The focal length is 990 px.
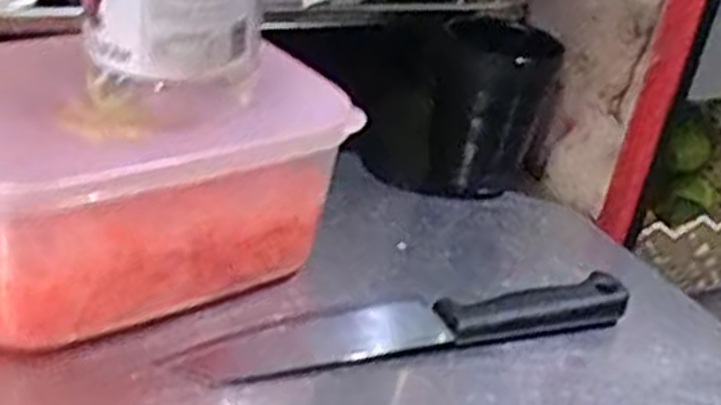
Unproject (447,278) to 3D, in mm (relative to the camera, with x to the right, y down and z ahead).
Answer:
(52, 46, 596)

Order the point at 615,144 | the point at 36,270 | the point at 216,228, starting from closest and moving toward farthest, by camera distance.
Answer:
the point at 36,270
the point at 216,228
the point at 615,144

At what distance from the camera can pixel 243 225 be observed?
0.51m

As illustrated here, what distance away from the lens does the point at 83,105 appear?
500 millimetres

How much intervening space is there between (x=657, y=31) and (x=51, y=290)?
403mm

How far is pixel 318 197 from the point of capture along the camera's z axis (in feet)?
1.79

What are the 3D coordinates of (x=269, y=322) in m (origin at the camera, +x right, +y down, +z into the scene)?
(-0.049, 0.064, 0.525)

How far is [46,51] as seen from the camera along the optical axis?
21.61 inches

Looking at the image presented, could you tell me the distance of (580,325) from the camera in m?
0.56

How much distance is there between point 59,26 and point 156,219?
17.1 cm

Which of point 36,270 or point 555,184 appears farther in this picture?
point 555,184

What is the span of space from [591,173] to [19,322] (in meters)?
0.41

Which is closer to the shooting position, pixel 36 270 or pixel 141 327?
pixel 36 270

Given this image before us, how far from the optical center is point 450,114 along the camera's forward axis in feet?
2.19

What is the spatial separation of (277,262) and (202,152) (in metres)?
0.10

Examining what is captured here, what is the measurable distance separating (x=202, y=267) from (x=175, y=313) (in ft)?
0.10

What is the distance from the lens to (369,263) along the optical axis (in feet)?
1.95

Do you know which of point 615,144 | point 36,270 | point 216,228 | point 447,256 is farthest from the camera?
point 615,144

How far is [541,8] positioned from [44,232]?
0.42 metres

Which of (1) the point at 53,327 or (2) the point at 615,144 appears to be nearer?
(1) the point at 53,327

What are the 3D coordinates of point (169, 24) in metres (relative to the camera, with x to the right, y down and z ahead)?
(-0.090, -0.084, 0.463)

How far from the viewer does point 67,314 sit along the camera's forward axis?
1.543ft

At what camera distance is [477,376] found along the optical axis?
51.6cm
